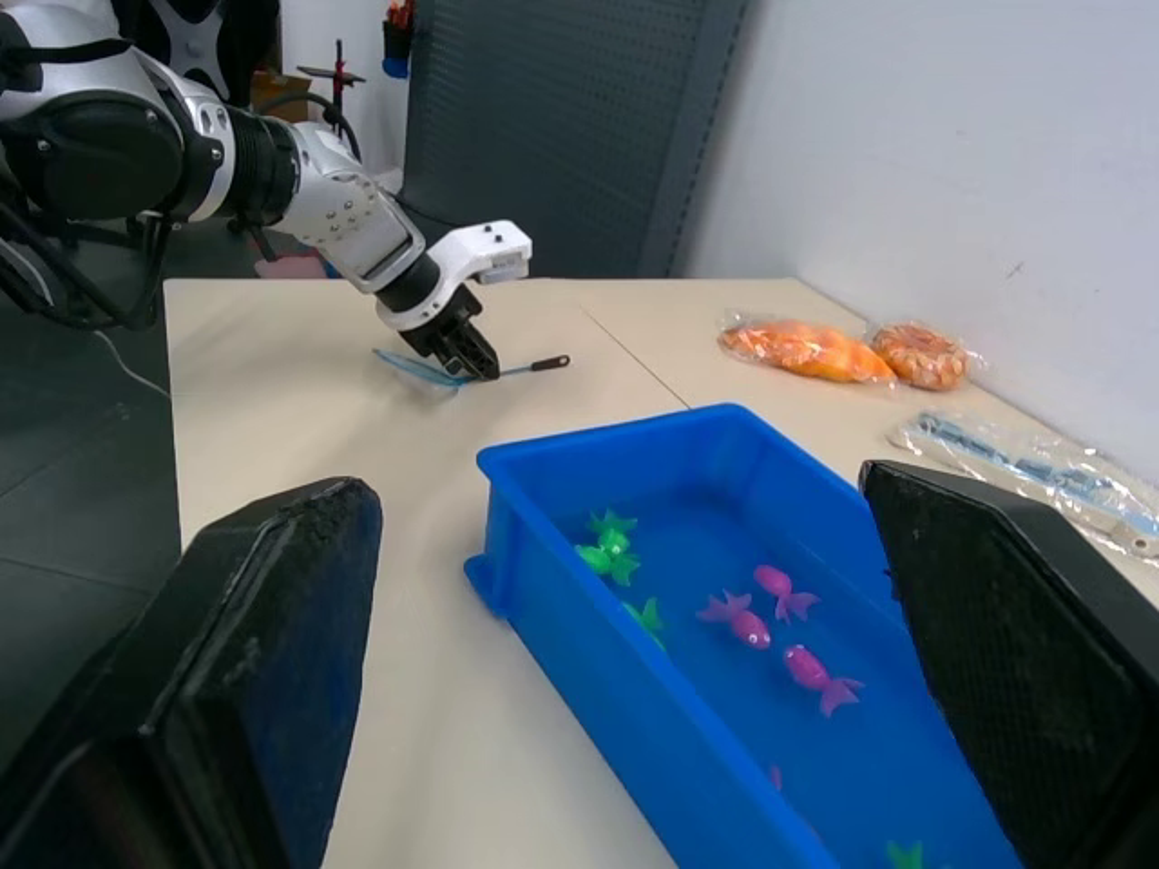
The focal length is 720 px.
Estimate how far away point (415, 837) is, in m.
0.26
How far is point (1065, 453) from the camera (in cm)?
64.2
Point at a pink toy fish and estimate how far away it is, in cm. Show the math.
Pixel: (747, 625)
Edge pixels: (711, 599), (770, 632)
Size in pixels = sqrt((770 - 711)^2 + (632 - 599)^2) = 68 px
Real size ≈ 3.4 cm
Distance = focal length * real size / size in pixels = 720 * 3.4 / 68 = 36.0 cm
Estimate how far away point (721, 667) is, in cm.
34.3
